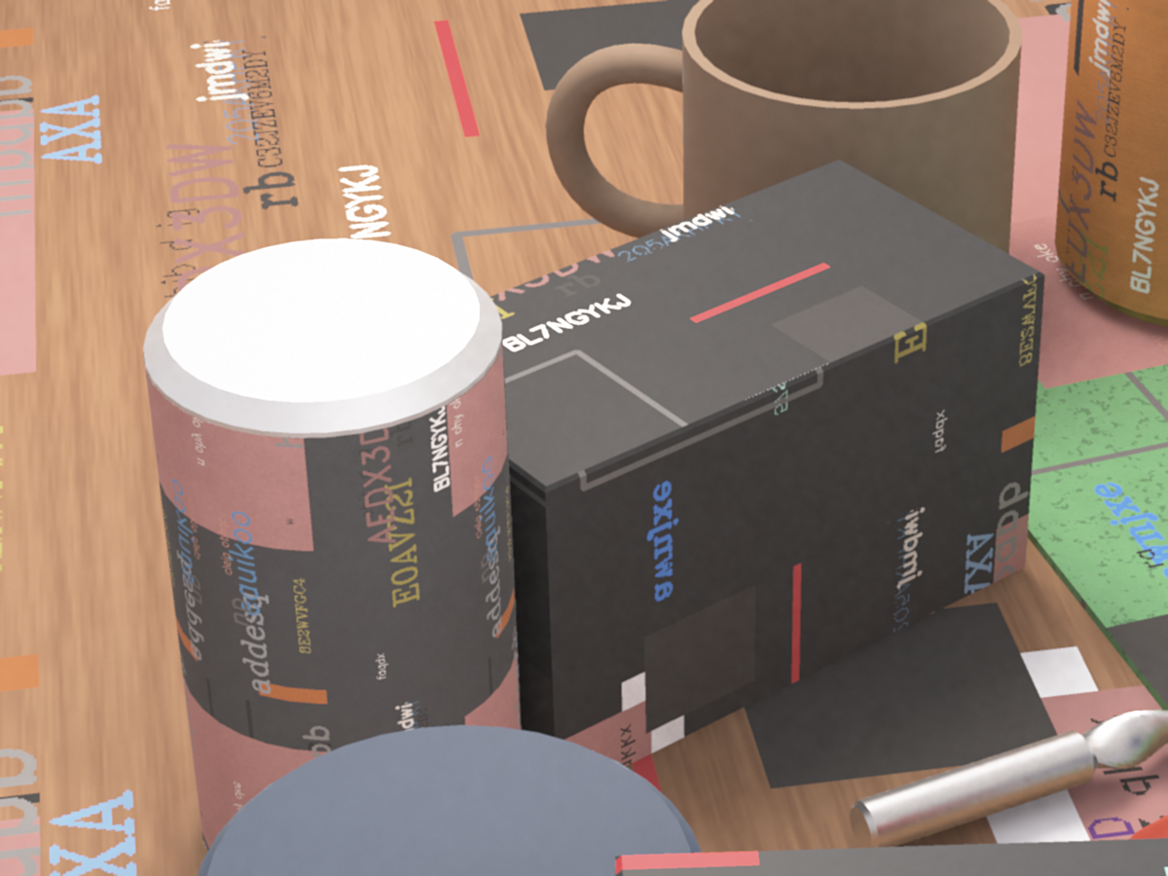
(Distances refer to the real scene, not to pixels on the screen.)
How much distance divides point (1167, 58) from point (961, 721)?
0.18 meters

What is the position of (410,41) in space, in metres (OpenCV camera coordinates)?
(-0.053, -0.122, 0.932)

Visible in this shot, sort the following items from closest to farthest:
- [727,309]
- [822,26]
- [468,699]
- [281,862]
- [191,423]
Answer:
[281,862]
[191,423]
[468,699]
[727,309]
[822,26]

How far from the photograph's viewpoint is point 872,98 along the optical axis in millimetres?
801

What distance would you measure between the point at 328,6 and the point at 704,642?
15.04 inches

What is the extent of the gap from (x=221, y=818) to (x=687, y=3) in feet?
1.40

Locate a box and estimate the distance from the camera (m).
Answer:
[758,452], 0.618 m

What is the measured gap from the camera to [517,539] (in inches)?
23.68

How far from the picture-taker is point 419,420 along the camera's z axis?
537 mm

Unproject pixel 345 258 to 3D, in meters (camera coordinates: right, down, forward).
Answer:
(-0.045, -0.034, 0.574)

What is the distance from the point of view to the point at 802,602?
648mm

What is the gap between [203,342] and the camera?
550 mm

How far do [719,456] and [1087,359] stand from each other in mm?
183

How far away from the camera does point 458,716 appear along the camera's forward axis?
57.7cm

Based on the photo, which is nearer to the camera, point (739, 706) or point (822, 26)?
point (739, 706)

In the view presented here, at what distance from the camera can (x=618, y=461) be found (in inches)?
23.39

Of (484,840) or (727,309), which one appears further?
(727,309)

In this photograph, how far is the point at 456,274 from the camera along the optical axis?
0.57 m
